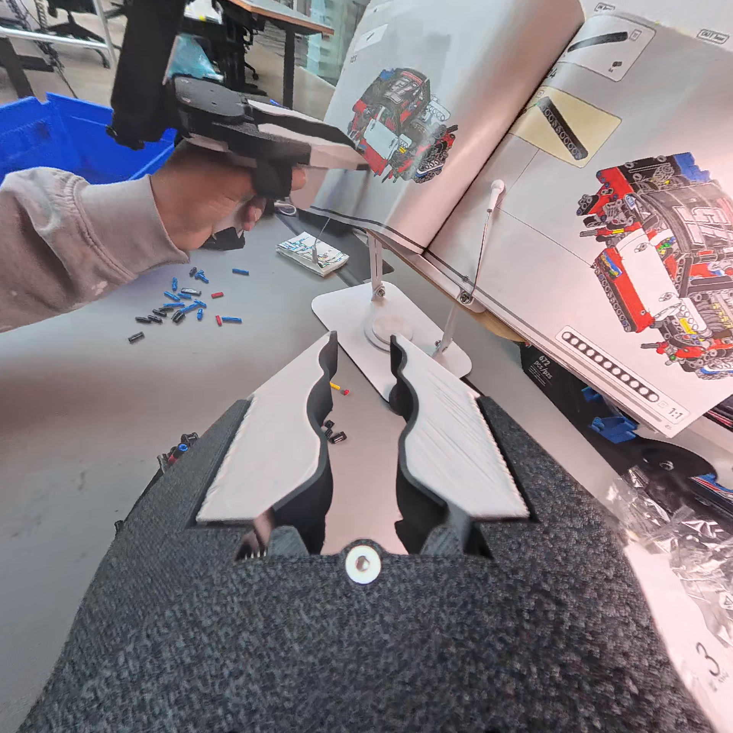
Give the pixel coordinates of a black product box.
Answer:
(555, 373)

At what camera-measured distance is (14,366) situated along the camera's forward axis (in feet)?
1.009

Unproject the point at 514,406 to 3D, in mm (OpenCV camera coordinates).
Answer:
(206, 55, 430)

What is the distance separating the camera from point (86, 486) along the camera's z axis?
259 millimetres

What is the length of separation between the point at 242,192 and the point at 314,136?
0.302 feet

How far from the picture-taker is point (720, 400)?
0.223 m

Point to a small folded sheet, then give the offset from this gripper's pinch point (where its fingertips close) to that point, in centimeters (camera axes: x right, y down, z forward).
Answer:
[313,254], offset (-8.8, -17.2, 35.8)

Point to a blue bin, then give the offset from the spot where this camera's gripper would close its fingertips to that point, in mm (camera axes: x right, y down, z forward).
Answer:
(59, 134), offset (-502, -364, 350)

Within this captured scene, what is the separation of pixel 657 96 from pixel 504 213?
0.104 metres

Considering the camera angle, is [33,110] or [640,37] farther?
[33,110]

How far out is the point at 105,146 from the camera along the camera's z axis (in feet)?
1.763

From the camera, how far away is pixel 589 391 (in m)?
0.399

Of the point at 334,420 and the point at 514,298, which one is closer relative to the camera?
the point at 514,298

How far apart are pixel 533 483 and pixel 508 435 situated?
0.58 inches

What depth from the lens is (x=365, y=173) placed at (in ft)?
0.957

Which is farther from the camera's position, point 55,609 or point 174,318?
point 174,318

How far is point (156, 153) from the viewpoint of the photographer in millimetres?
557

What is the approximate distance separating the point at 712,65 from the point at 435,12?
21.3 centimetres

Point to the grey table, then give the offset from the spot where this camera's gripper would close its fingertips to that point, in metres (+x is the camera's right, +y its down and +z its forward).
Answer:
[99,396], offset (-0.267, 0.045, 0.155)

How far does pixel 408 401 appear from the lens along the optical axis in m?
0.102

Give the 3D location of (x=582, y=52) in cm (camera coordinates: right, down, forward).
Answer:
(14.9, -21.6, 21.2)
